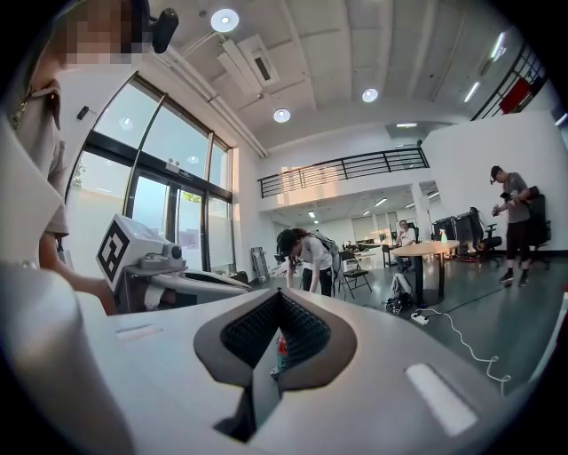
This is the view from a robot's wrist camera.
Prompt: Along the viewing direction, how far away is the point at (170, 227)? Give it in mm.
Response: The point at (170, 227) sits 2052 mm from the camera.

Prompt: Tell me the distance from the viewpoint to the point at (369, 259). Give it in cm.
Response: In camera coordinates, the point at (369, 259) has a depth of 390 cm.

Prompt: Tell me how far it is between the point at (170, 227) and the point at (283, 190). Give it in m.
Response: In the real scene, the point at (170, 227) and the point at (283, 190) are separated by 3.63 m, point to point.

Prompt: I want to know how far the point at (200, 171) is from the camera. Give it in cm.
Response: The camera is separated from the point at (200, 171) by 287 cm.

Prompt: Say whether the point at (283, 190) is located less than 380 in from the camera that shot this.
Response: Yes

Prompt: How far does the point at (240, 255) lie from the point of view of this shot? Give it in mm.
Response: The camera sees the point at (240, 255) at a depth of 3536 mm.

